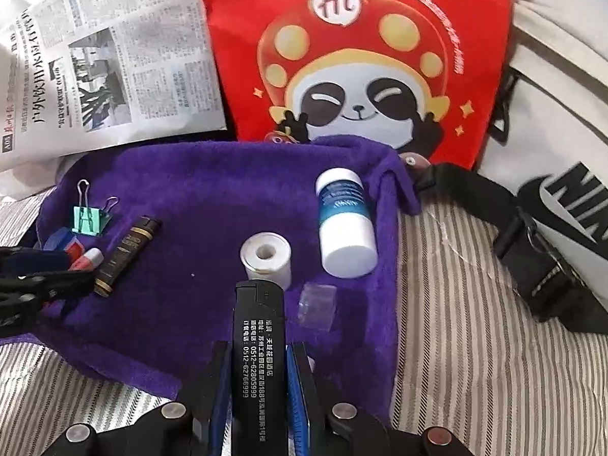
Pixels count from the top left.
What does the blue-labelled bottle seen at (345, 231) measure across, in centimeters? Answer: about 3.4cm
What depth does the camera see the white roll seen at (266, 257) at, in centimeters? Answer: about 19.8cm
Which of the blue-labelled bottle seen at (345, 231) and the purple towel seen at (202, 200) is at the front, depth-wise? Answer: the blue-labelled bottle
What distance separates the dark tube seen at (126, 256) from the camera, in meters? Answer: about 0.237m
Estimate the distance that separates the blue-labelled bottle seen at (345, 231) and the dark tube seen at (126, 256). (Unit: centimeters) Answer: about 16.7cm
